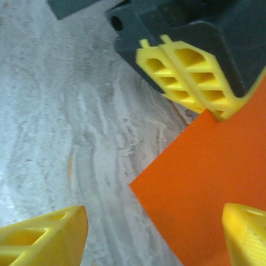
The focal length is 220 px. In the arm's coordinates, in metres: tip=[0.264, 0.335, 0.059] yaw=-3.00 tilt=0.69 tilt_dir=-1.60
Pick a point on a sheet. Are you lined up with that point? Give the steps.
Sheet: pixel (252, 166)
Where the gripper would land, going straight down: (148, 208)
Gap right in the image ≈ 0.064 m
Gap up in the image ≈ 0.022 m
Image right, in the arm's axes = (cos(yaw), sin(yaw)) = (cos(-3.00), sin(-3.00)) = (-0.990, -0.141)
Image up, in the arm's axes = (-sin(yaw), cos(yaw)) = (0.141, -0.990)
Move = gap right × image right + gap up × image up = 0.064 × (-0.990, -0.141) + 0.022 × (0.141, -0.990) = (-0.060, -0.031) m
Goal = tip + move = (0.264, 0.335) + (-0.060, -0.031) = (0.204, 0.304) m
Length of the move = √((-0.060)² + (-0.031)²) = 0.068 m
Lined up (within 0.02 m)? 0.068 ≥ 0.02, so no
